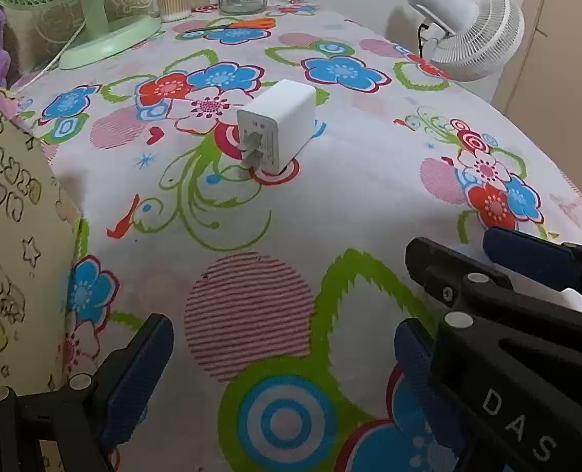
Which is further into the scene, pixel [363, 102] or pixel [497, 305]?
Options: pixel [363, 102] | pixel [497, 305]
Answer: pixel [363, 102]
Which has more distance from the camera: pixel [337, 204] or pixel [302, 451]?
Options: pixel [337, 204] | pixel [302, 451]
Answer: pixel [337, 204]
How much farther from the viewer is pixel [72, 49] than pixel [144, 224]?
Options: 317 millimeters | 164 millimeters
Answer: 164 millimeters
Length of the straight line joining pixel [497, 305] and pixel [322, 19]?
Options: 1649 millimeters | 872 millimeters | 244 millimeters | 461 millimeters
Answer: 461 millimeters
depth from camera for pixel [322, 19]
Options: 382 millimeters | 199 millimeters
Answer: 382 millimeters
